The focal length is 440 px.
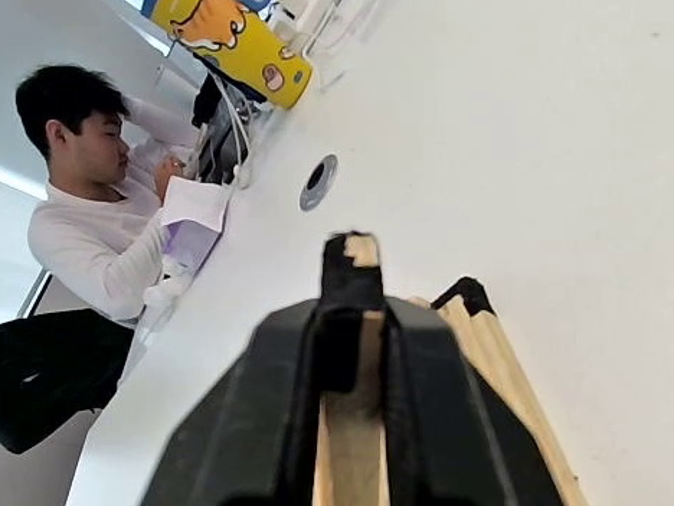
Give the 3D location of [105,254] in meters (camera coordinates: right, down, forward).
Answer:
(-0.518, 0.005, 0.986)

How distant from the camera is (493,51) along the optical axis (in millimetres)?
272

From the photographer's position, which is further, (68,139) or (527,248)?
(68,139)

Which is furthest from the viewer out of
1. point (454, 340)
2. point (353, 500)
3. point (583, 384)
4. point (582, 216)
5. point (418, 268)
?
point (418, 268)

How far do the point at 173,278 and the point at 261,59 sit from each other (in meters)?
0.365

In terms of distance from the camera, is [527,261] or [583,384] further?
[527,261]

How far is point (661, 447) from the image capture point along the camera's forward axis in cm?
11.5

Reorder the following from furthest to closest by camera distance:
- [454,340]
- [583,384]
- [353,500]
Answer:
[583,384] → [353,500] → [454,340]

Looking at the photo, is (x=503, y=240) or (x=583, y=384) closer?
(x=583, y=384)

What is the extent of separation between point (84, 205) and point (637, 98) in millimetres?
1169

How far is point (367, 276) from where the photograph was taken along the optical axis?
0.091 meters

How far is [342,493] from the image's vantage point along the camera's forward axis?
0.096m

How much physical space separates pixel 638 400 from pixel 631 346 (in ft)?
0.055

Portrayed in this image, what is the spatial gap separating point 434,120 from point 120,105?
3.508 ft

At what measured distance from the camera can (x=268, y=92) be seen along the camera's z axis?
2.042ft

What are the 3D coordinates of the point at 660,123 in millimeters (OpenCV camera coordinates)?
(116, -46, 162)

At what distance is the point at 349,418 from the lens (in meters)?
0.089

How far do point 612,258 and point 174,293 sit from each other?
2.212 feet

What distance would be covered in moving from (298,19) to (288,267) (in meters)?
0.467

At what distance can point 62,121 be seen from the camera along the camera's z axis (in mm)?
1041

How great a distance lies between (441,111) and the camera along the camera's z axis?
290mm

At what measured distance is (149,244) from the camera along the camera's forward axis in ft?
3.167

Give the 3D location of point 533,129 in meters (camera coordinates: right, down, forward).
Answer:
(0.093, -0.058, 0.214)
